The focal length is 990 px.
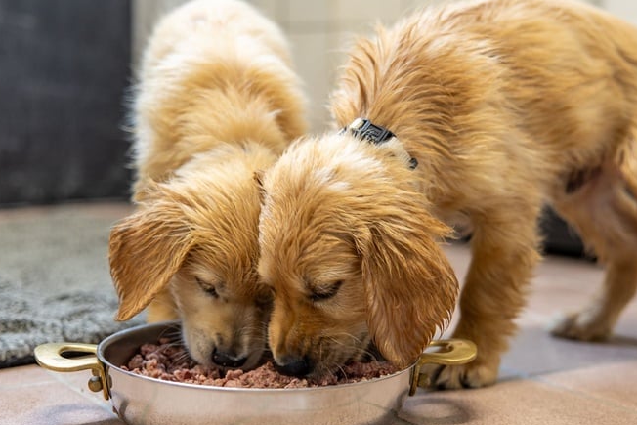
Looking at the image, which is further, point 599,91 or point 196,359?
point 599,91

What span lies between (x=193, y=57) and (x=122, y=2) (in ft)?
12.1

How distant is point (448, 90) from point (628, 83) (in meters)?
0.68

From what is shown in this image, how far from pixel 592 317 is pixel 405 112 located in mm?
1184

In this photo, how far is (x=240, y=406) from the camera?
76.9 inches

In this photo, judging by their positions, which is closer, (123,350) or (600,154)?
(123,350)

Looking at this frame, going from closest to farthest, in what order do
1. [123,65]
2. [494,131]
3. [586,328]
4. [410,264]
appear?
[410,264] < [494,131] < [586,328] < [123,65]

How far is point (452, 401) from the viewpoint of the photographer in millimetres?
2494

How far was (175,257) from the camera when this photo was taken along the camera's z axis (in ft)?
7.38

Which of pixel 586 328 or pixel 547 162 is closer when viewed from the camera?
pixel 547 162

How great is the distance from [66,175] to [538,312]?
142 inches

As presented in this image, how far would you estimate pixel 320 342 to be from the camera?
2138 mm

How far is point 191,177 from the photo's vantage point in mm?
2405

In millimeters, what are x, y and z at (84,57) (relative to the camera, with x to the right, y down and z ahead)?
(-1471, -977, 6205)

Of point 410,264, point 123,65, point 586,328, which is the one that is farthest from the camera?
point 123,65

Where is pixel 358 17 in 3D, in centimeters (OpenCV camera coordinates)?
(21, -105, 532)

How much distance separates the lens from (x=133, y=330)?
243cm

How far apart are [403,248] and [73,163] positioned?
4.55 metres

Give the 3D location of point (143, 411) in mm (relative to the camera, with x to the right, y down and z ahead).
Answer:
(-365, 415, 2059)

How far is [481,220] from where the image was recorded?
101 inches

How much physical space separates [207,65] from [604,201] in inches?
51.9

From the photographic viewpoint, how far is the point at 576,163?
9.34ft

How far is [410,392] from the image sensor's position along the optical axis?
2.30 m
